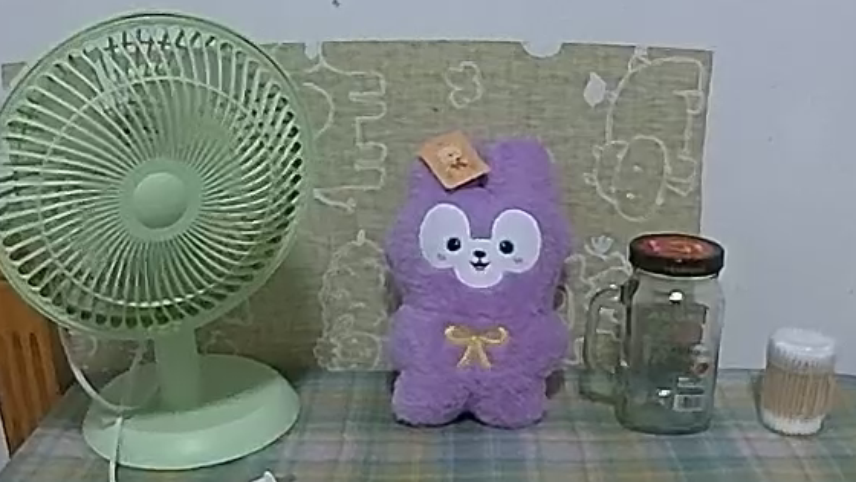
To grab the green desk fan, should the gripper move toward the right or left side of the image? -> Left.
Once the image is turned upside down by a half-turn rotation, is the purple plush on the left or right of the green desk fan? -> Left.
